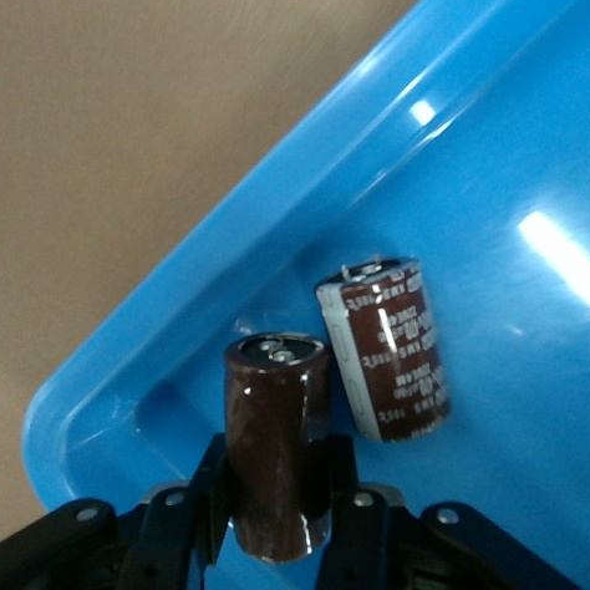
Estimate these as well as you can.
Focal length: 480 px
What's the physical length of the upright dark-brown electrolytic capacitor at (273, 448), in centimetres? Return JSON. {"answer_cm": 6.5}
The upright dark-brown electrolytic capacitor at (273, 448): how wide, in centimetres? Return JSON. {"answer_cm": 2.8}
